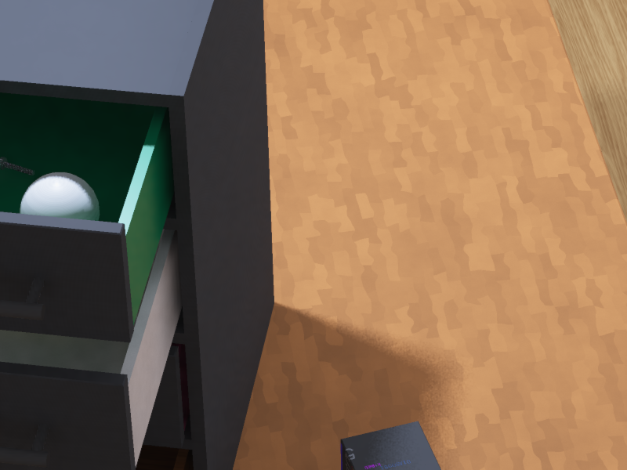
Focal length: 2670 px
<question>Find the distance between point (x=241, y=344) and the camera.</question>
<answer>224 centimeters.</answer>
<question>Give me the depth of the bolt at (x=14, y=167).</question>
<answer>198 centimeters.</answer>
<question>Depth reading at point (x=53, y=115)?</question>
<answer>204 centimeters.</answer>
